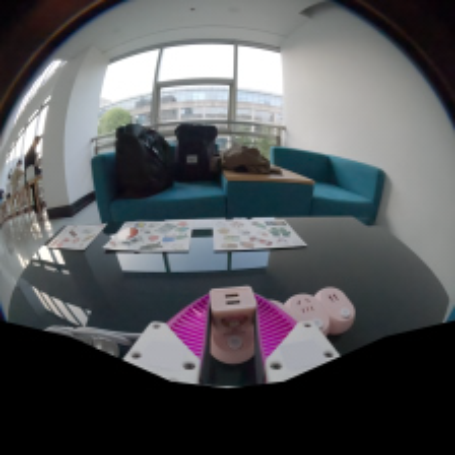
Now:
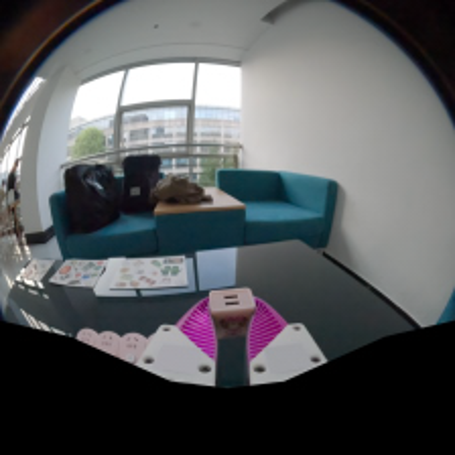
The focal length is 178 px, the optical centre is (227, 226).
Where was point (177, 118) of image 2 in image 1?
[219, 96]
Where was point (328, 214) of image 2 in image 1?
[376, 200]
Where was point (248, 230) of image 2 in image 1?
[314, 205]
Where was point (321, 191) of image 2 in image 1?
[371, 179]
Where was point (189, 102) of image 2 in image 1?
[232, 81]
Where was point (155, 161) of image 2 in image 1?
[212, 131]
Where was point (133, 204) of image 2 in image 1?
[189, 172]
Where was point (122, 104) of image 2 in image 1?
[160, 80]
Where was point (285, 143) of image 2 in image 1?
[333, 129]
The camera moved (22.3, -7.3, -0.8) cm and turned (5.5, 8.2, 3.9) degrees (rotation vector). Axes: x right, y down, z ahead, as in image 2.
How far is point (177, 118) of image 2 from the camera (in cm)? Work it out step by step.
Match in image 1: (219, 96)
Lens distortion: too large to triangulate
Depth by eye ≈ 252.4 cm
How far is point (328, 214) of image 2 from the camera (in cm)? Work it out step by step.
Match in image 1: (376, 200)
Lens distortion: too large to triangulate
Depth by eye ≈ 112.3 cm
